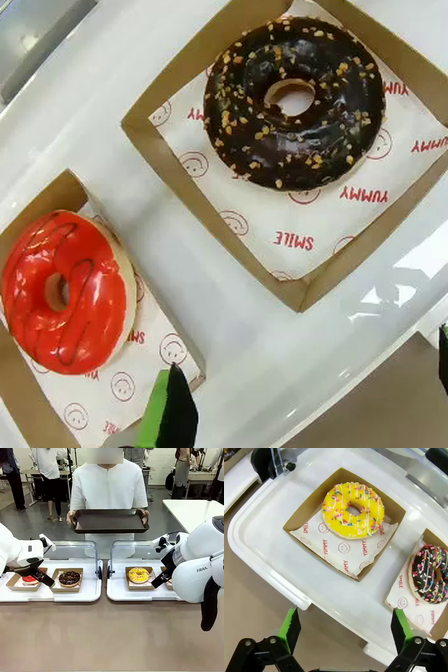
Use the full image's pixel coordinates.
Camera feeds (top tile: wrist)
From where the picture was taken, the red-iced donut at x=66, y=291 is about 25.7 cm away.
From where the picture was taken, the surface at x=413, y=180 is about 22.7 cm away.
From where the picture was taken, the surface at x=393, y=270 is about 22.6 cm away.
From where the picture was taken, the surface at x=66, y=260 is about 24.7 cm away.
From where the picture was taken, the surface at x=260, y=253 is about 24.9 cm away.
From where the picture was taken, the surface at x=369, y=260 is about 23.0 cm away.
